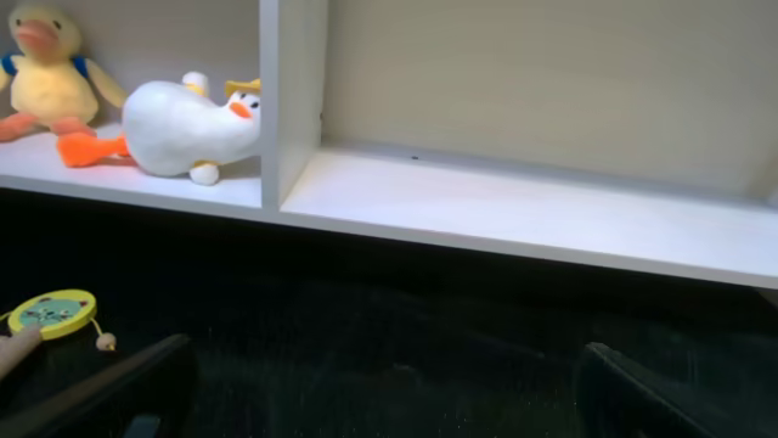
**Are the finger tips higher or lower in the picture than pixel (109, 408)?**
Higher

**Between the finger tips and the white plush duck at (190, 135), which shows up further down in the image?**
The finger tips

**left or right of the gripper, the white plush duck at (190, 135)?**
Left

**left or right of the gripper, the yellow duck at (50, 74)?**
Left

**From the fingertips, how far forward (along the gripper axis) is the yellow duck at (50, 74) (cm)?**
31 centimeters

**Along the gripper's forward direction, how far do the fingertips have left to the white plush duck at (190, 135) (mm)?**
229 millimeters

